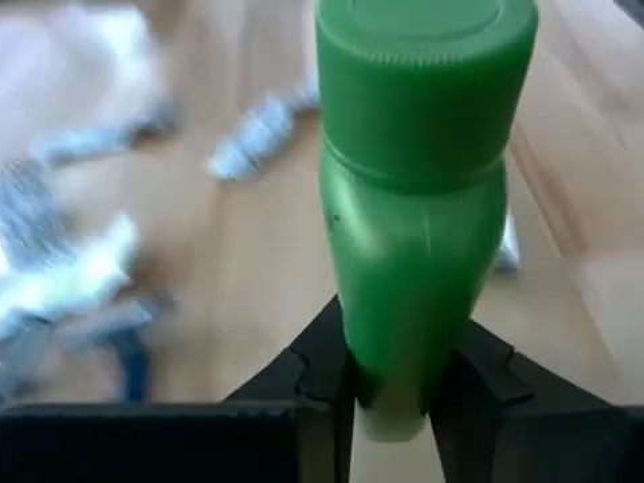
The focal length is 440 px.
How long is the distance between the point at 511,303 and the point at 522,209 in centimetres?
4.3

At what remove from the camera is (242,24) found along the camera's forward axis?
0.323 m

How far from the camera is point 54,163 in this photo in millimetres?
249

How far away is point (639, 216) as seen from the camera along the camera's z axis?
150 millimetres

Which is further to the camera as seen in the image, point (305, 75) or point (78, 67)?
point (78, 67)

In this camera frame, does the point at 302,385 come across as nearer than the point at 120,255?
Yes

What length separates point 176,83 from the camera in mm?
283

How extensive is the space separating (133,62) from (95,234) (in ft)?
0.562

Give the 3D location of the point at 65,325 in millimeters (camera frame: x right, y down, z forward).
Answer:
(-98, 32, 171)

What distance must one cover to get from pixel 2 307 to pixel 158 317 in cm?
7.0

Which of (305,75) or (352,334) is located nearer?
(352,334)

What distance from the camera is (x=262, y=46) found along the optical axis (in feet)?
0.964

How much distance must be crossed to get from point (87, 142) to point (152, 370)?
0.533ft

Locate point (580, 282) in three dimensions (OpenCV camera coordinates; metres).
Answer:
(0.085, 0.014, 0.138)

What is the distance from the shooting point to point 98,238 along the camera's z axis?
20.0 centimetres

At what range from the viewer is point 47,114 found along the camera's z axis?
0.947 ft

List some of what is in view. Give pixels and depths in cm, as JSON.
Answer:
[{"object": "small green plastic bottle", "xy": [415, 176], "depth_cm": 4.6}]

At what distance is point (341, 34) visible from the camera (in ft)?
0.132
